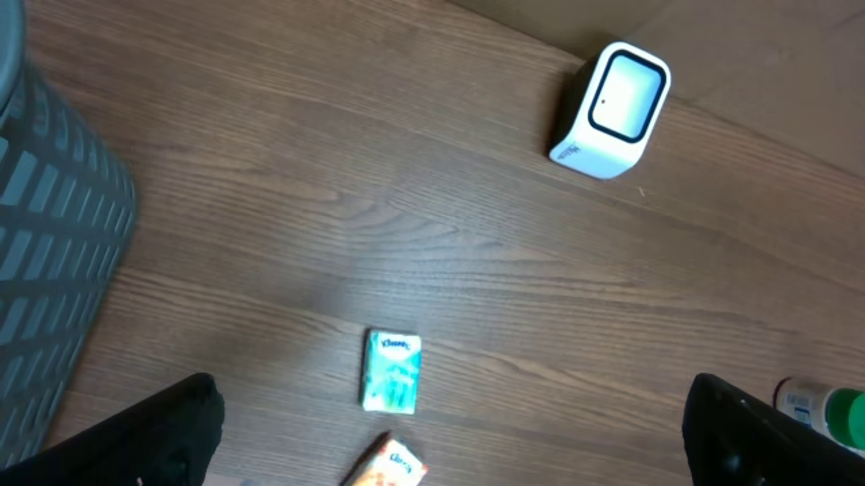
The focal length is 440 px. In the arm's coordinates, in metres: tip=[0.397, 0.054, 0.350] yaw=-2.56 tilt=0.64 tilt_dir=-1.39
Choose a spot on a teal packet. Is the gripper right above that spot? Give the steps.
Teal packet: pixel (392, 363)
Spot straight below the gripper: (331, 319)
Gap right in the picture ~ 0.057 m
Gap up in the picture ~ -0.041 m
Picture right, in the arm's axes = (cos(yaw), sin(yaw)) = (cos(-2.56), sin(-2.56)) = (-0.836, -0.549)
Picture up, in the arm's axes = (-sin(yaw), cos(yaw)) = (0.549, -0.836)
Move = gap right * picture right + gap up * picture up = 0.057 * (-0.836, -0.549) + (-0.041) * (0.549, -0.836) = (-0.070, 0.003) m
New position = tip + move = (0.397, 0.054) + (-0.070, 0.003) = (0.327, 0.057) m
Distance to move = sqrt((-0.070)**2 + 0.003**2) = 0.070 m
Lined up (within 0.02 m)? 0.070 >= 0.02, so no
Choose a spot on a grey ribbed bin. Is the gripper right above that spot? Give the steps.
Grey ribbed bin: pixel (68, 189)
Spot straight below the gripper: (331, 319)
Gap right in the picture ~ -0.159 m
Gap up in the picture ~ 0.080 m
Picture right, in the arm's axes = (cos(yaw), sin(yaw)) = (cos(-2.56), sin(-2.56)) = (-0.836, -0.549)
Picture up, in the arm's axes = (-sin(yaw), cos(yaw)) = (0.549, -0.836)
Move = gap right * picture right + gap up * picture up = -0.159 * (-0.836, -0.549) + 0.080 * (0.549, -0.836) = (0.177, 0.020) m
New position = tip + move = (0.397, 0.054) + (0.177, 0.020) = (0.574, 0.074) m
Distance to move = sqrt(0.177**2 + 0.020**2) = 0.178 m
Lined up (within 0.02 m)? 0.178 >= 0.02, so no
